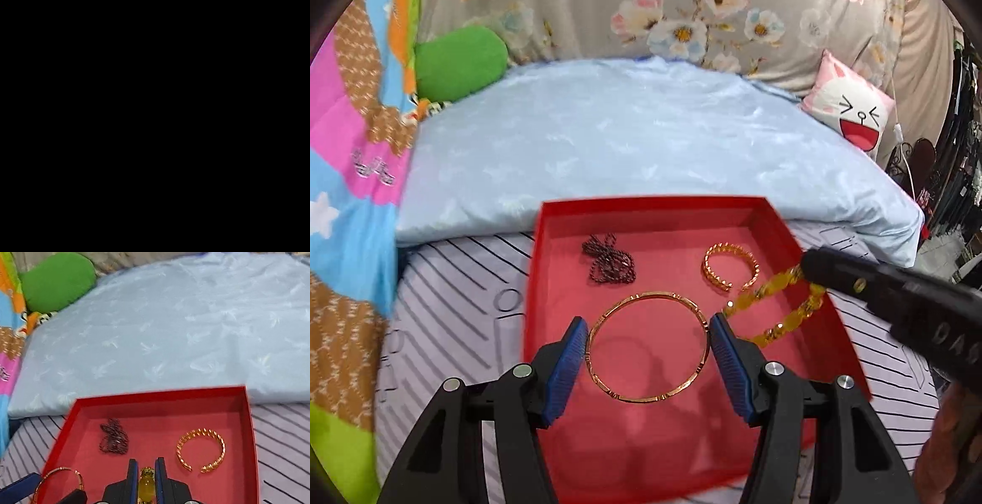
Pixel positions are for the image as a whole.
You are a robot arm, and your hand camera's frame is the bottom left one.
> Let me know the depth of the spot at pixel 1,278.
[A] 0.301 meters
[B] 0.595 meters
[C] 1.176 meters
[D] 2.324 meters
[B]
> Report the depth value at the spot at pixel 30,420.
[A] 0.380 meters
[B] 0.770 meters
[A]
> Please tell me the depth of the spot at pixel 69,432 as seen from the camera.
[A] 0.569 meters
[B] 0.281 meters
[B]
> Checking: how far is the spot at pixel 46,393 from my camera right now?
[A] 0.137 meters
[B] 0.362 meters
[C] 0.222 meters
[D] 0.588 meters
[B]
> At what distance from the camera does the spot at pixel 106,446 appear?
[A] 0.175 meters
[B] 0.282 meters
[B]
